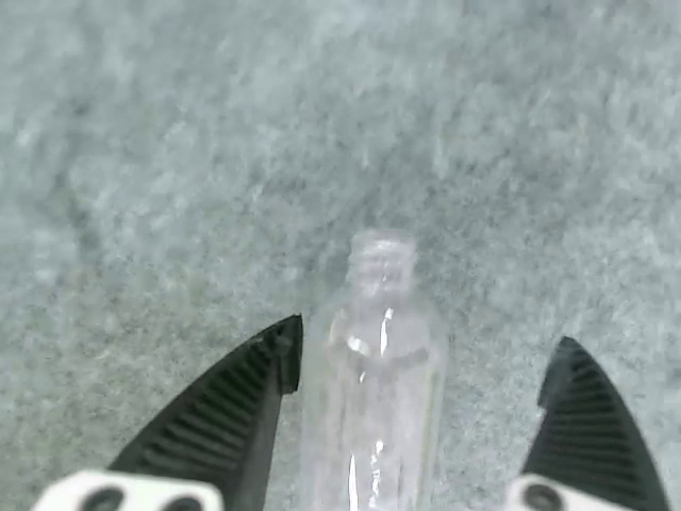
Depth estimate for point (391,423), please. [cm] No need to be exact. 16 cm
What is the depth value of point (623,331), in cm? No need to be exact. 18 cm
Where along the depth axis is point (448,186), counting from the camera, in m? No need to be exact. 0.15 m
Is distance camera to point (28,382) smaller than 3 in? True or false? False
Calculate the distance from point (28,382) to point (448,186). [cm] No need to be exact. 15 cm
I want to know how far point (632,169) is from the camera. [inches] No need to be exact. 7 in
